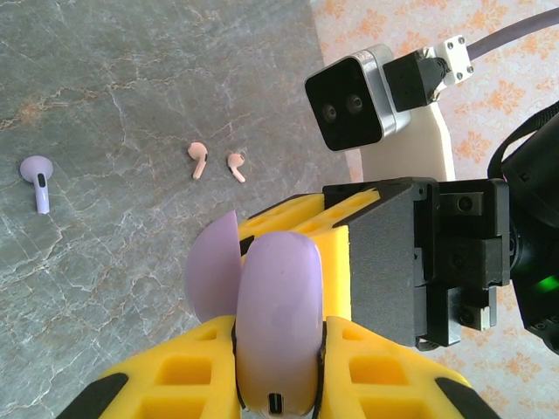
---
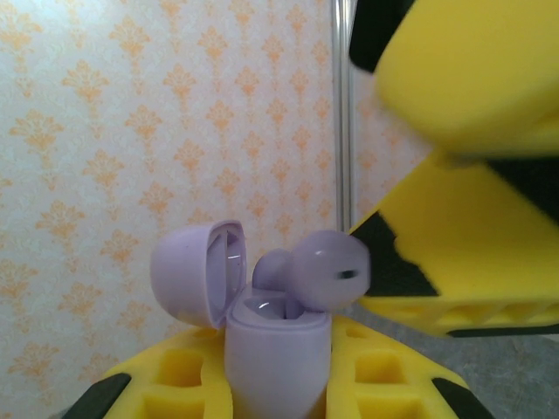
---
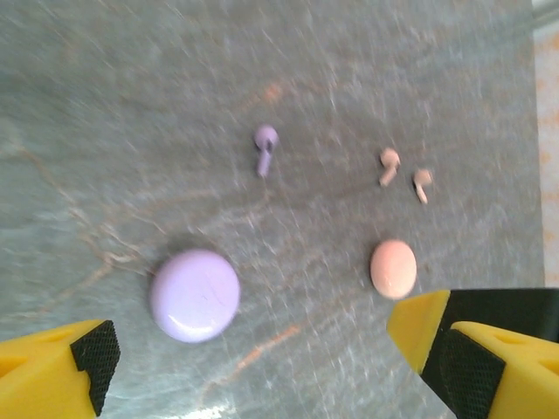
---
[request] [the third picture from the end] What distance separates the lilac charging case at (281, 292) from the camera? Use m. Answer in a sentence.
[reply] The range from the camera to the lilac charging case at (281, 292) is 0.075m.
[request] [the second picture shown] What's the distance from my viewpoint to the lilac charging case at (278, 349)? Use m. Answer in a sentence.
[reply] The lilac charging case at (278, 349) has a depth from the camera of 0.054m.
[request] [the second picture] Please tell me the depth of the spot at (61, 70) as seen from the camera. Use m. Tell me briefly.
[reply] The camera is separated from the spot at (61, 70) by 0.450m.
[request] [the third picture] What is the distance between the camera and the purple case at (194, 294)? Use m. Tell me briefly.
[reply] The camera depth at the purple case at (194, 294) is 0.179m.
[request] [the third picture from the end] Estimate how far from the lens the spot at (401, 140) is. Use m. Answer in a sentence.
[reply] Relative to the camera, the spot at (401, 140) sits at a depth of 0.170m.
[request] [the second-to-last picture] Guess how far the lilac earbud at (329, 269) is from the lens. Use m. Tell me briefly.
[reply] The camera depth at the lilac earbud at (329, 269) is 0.061m.
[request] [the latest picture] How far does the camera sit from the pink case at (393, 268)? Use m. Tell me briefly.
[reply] The pink case at (393, 268) is at a depth of 0.283m.
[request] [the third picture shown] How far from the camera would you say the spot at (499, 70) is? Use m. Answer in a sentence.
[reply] The distance between the lens and the spot at (499, 70) is 0.499m.
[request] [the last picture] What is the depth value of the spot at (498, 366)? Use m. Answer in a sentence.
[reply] The z-distance from the camera to the spot at (498, 366) is 0.070m.
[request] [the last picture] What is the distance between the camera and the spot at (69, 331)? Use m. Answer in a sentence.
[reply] Relative to the camera, the spot at (69, 331) sits at a depth of 0.082m.
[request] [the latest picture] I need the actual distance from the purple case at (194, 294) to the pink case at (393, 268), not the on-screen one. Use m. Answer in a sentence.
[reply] Taking depth into account, the purple case at (194, 294) and the pink case at (393, 268) are 0.175m apart.
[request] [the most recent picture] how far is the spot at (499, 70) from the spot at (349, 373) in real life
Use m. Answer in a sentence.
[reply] The estimated distance from the spot at (499, 70) to the spot at (349, 373) is 0.487m.
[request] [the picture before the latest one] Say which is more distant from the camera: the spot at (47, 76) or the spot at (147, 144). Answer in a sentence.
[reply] Given the spot at (47, 76) and the spot at (147, 144), the farther one from the lens is the spot at (147, 144).
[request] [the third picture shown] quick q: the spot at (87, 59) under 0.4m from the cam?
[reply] Yes.
